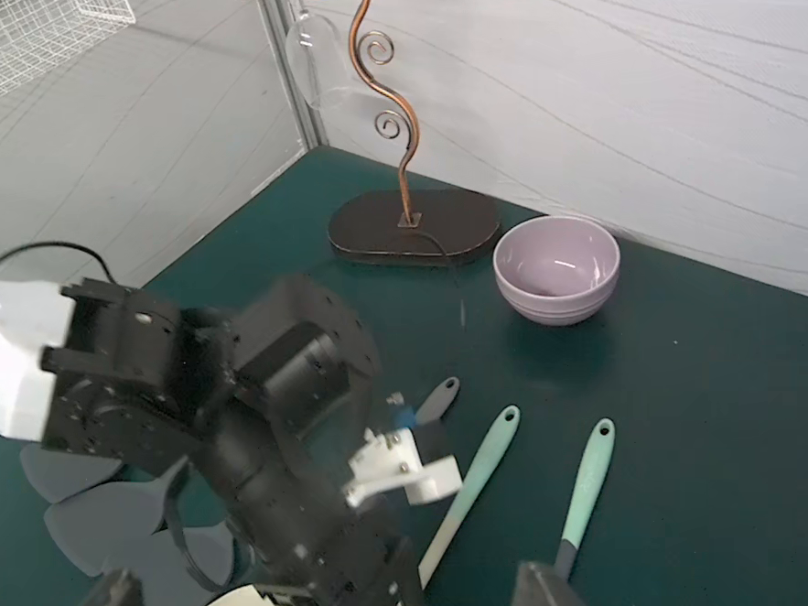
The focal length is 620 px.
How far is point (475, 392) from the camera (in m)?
0.594
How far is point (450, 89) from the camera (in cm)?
74.9
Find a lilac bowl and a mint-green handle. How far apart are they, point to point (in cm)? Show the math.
Lilac bowl: at (558, 256), depth ≈ 63.7 cm
Mint-green handle: at (595, 462), depth ≈ 50.3 cm
Difference in the image plane ≈ 15.7 cm
Depth difference = 63.7 - 50.3 = 13.4 cm
Distance = √(difference in the image plane² + depth difference²) = √(15.7² + 13.4²) = 20.6 cm
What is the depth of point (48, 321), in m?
0.311
